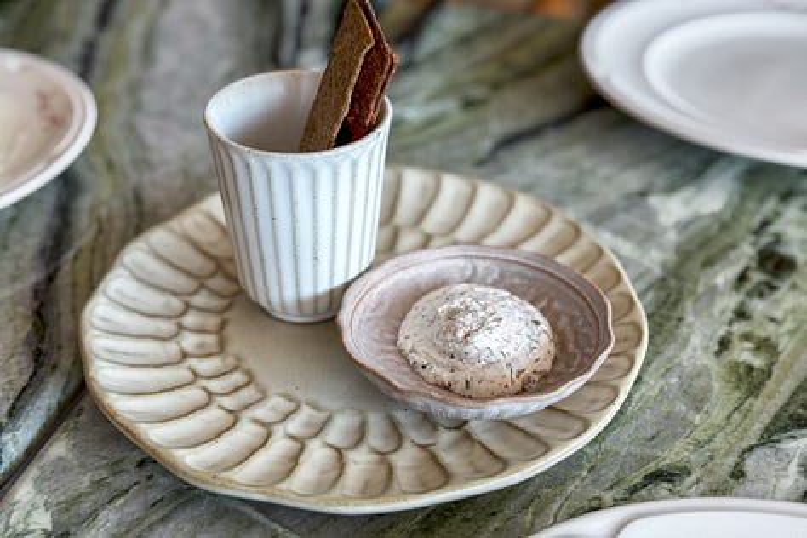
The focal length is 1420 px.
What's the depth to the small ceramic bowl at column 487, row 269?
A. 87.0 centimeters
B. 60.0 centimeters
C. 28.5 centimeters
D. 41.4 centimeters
B
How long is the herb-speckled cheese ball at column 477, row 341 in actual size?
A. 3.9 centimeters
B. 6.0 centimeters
B
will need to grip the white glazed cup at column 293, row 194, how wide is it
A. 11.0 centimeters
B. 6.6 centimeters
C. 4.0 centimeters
B
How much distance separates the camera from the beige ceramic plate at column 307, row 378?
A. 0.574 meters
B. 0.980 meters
A
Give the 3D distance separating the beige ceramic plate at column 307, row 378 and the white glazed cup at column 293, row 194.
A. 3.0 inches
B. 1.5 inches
A
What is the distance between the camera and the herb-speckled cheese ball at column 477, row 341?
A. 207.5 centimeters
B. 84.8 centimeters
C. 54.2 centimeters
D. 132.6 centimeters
C
